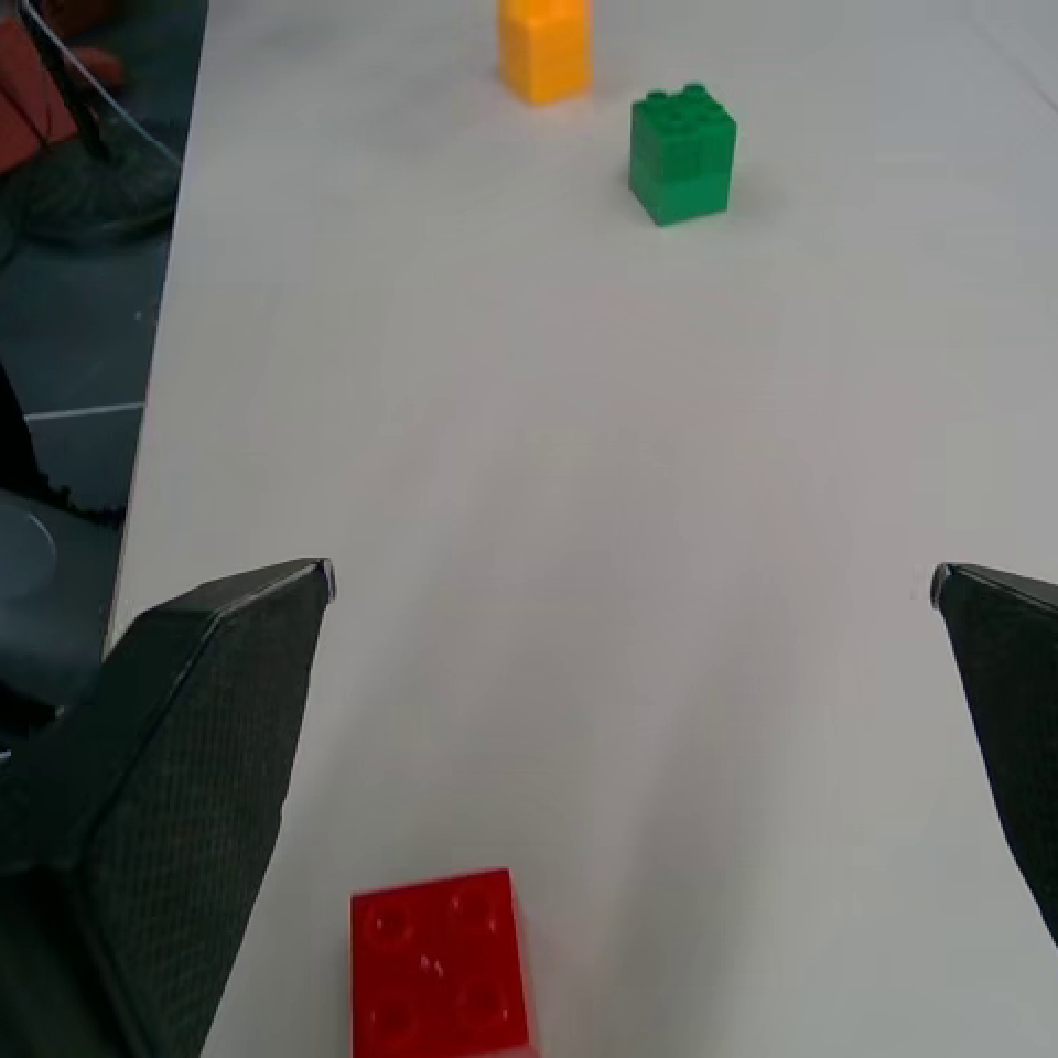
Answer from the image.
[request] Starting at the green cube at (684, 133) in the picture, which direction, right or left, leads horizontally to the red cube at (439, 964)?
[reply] left
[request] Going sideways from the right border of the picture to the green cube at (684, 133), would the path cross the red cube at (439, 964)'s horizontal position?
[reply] no
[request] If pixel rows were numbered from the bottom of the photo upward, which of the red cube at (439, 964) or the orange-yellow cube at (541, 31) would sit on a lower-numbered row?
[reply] the red cube
